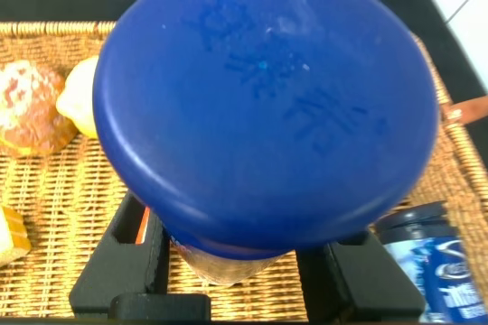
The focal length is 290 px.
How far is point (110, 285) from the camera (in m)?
0.078
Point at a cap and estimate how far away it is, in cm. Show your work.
Position in the image: (265, 100)
Edges: (97, 129), (436, 129)
Size in the image = 436 - 97 = 339 px
True size ≈ 7.4 cm
Depth = focal length · true size / size in the image = 290 · 7.4 / 339 = 6.3 cm
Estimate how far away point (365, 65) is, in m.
0.066
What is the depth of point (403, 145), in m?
0.061
